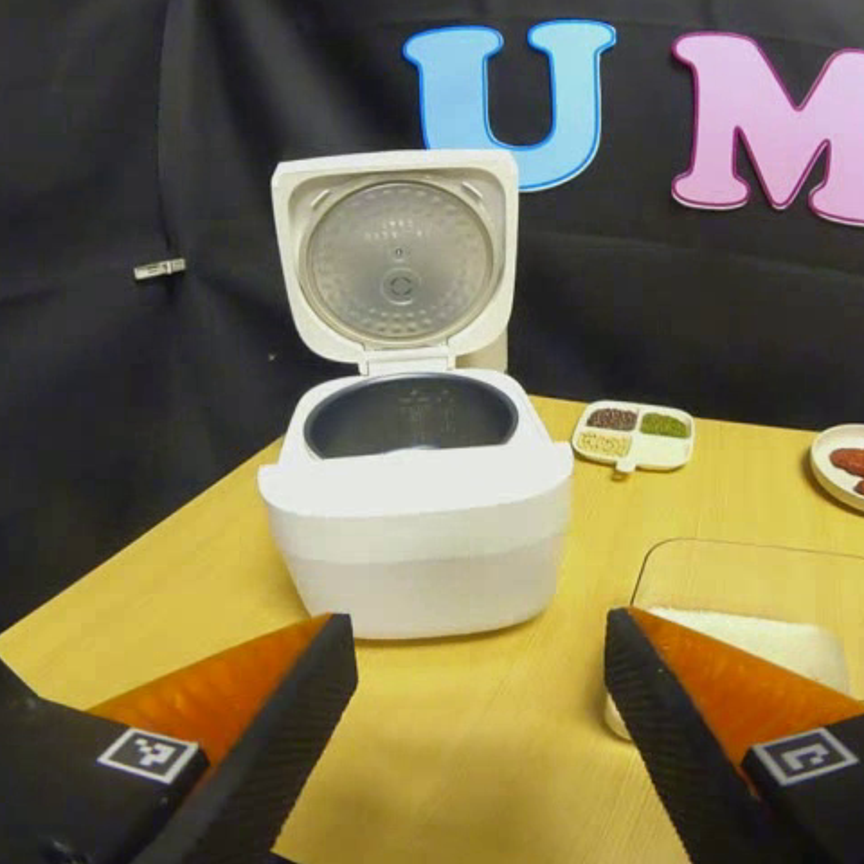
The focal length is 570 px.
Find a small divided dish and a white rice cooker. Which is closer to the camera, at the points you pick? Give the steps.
Small divided dish: at (634, 436), depth ≈ 72.6 cm
White rice cooker: at (418, 477), depth ≈ 37.7 cm
Comparison: 37.7 < 72.6
Closer: white rice cooker
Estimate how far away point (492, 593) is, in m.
0.402
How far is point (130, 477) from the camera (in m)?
0.926
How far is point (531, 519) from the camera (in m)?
0.373
